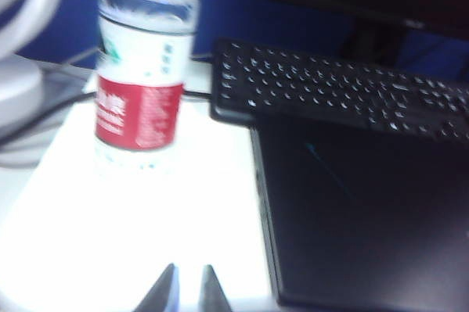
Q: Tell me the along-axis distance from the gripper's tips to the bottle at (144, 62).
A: Approx. 15.8 cm.
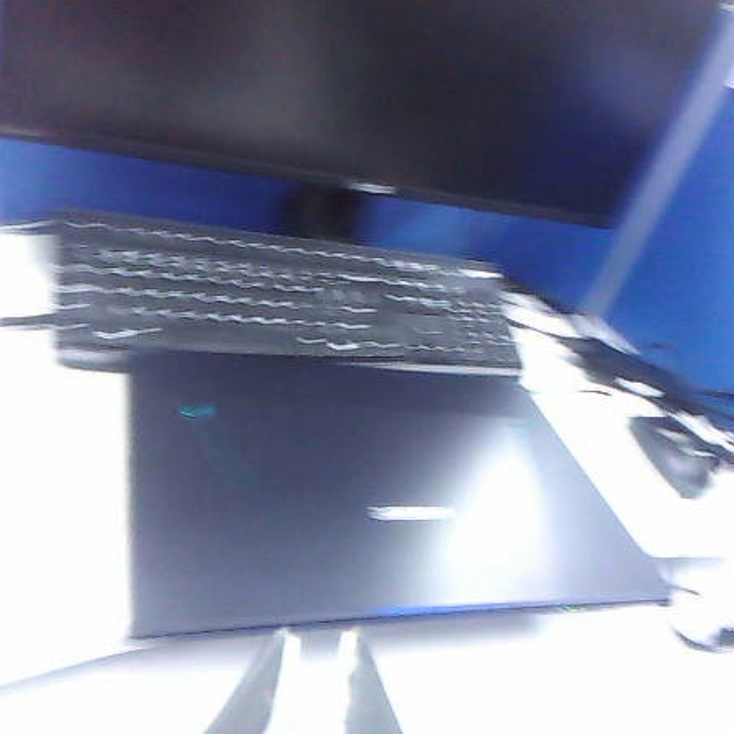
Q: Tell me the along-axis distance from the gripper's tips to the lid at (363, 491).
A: Approx. 31.5 cm.
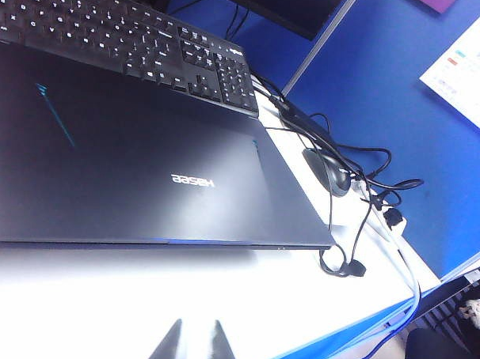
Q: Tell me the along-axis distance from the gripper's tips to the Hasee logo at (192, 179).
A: Approx. 24.4 cm.
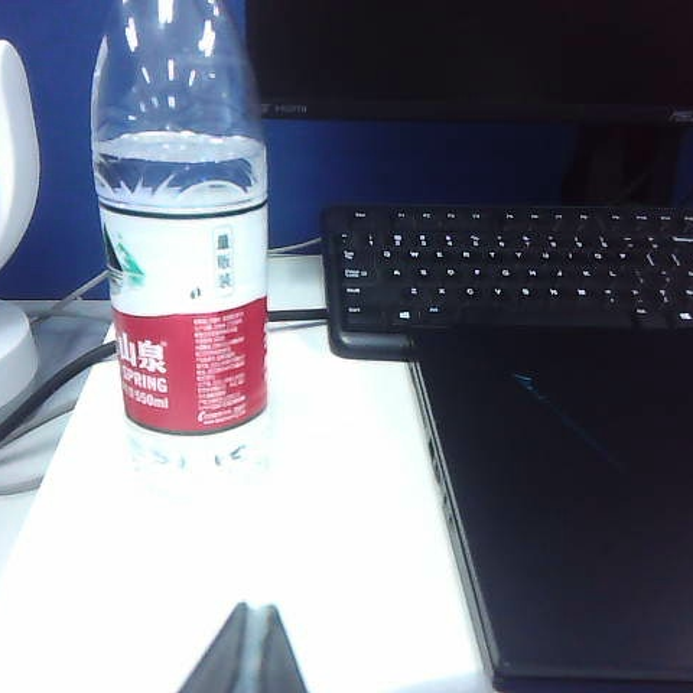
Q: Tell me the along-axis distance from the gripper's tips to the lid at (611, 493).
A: Approx. 13.4 cm.
